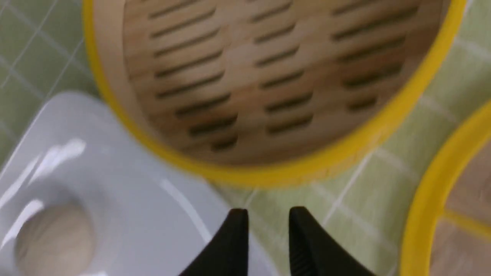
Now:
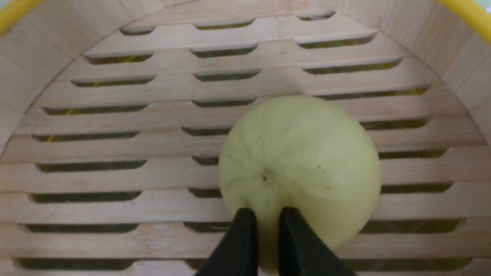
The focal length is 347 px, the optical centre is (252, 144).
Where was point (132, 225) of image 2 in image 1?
[214, 32]
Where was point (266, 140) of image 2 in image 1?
out of view
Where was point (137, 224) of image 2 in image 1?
[217, 31]
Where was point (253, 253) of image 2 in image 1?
on the gripper
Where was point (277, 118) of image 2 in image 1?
out of view
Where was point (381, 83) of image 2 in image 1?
out of view
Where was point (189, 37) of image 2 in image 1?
out of view
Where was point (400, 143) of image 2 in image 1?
out of view
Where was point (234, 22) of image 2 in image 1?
out of view
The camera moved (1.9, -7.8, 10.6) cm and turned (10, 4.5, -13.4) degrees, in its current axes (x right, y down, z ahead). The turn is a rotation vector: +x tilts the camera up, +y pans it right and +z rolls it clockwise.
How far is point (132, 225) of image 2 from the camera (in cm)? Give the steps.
In image 1: (214, 32)
Lens distortion: small
With the camera's turn undone = (214, 32) rotated by (-10, -4.5, 13.4) degrees = (208, 86)
Disparity in y = 86 - 225 = -139 px
Pixels from centre = 86 - 144 = -58 px
Depth = (focal length × move down - pixels from centre × move ahead) / disparity = (347 × (-7.8) - (-58) × 10.6) / (-139) = (-2706.6 - (-614.8)) / (-139) = -2091.8 / (-139) = 15.0 cm
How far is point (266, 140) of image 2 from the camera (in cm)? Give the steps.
In image 1: out of view, so can't triangulate
Depth ≈ 11.4 cm
